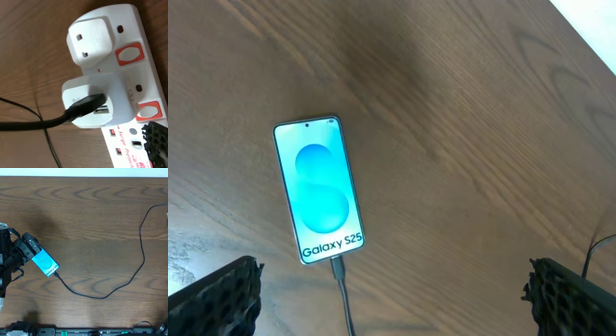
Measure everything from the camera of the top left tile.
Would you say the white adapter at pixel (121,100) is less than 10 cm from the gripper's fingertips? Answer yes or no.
Yes
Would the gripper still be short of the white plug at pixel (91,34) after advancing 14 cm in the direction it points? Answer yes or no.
No
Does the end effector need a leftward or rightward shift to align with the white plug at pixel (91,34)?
Right
